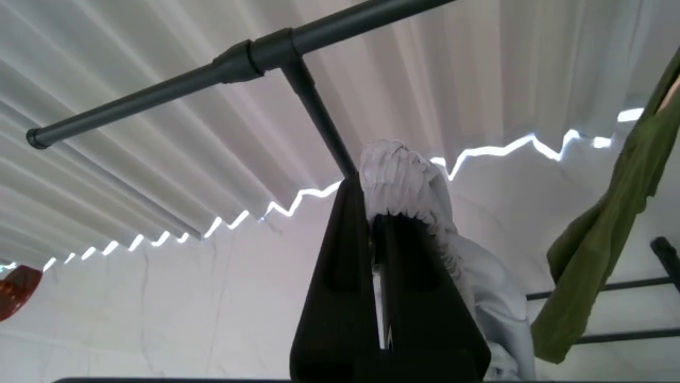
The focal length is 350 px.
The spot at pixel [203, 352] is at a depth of 1.46 meters.
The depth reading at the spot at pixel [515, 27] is 1.02 meters.
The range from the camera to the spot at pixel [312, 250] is 1.53 meters.
